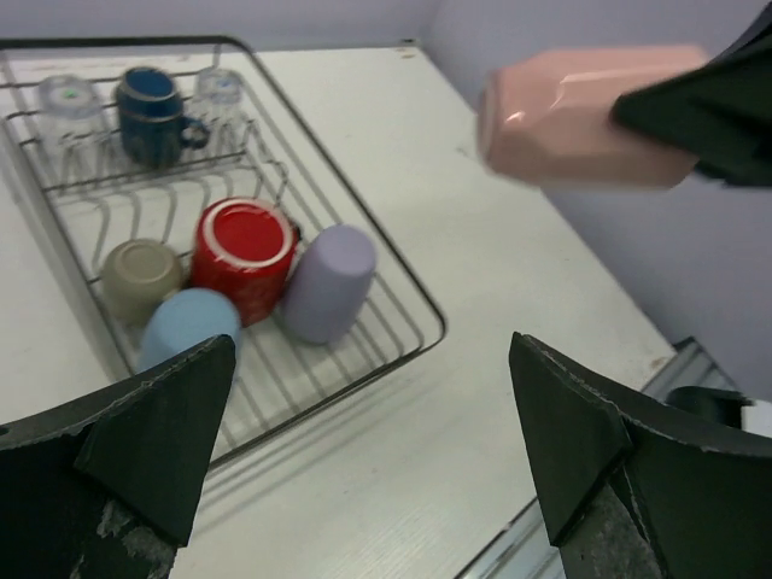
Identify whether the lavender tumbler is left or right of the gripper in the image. Left.
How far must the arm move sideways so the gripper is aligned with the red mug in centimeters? 11.2 centimetres to the left.
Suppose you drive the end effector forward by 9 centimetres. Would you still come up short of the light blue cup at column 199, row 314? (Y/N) Y.
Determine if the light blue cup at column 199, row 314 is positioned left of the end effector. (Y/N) Y.
